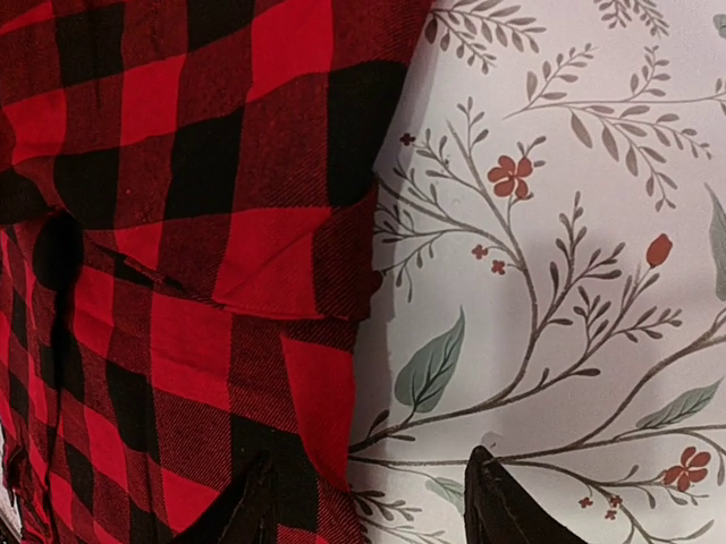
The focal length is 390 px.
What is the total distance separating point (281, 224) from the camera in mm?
110

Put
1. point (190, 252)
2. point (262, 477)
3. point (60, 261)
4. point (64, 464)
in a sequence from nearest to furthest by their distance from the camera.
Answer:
point (262, 477)
point (190, 252)
point (60, 261)
point (64, 464)

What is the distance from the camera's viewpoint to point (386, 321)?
0.113 meters

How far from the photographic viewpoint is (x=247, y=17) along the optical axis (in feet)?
0.415

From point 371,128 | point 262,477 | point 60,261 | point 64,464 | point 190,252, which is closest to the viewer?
point 262,477

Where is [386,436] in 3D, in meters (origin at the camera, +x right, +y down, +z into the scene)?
(0.007, 0.052, 0.112)

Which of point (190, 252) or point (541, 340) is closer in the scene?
point (541, 340)

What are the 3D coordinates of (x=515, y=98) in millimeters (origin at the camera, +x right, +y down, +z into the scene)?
(44, -51, 100)

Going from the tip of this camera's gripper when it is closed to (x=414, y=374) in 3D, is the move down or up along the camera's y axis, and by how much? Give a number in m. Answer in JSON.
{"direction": "up", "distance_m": 0.022}

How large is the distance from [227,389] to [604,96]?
6.19 inches

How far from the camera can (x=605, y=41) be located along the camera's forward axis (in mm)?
89

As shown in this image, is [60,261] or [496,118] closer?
[496,118]

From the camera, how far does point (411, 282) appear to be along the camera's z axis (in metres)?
0.111

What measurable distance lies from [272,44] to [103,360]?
161mm

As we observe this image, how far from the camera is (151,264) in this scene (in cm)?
14.1

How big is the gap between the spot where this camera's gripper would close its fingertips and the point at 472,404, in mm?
34

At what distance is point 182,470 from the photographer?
13.9cm

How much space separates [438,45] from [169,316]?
0.456 feet

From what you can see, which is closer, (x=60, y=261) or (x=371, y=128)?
(x=371, y=128)

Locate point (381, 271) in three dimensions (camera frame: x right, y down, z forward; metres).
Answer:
(0.005, 0.000, 0.114)

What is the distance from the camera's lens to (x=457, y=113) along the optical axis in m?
0.106

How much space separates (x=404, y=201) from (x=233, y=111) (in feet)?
0.238

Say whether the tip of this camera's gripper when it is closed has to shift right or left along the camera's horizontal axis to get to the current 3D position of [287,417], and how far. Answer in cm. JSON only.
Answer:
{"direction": "left", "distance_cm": 2.7}

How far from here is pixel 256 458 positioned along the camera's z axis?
8.5 centimetres

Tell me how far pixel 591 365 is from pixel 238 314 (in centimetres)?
11.3

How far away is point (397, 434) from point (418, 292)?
0.145 ft

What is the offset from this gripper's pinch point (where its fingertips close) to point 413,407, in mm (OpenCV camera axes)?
(13, -11, 16)
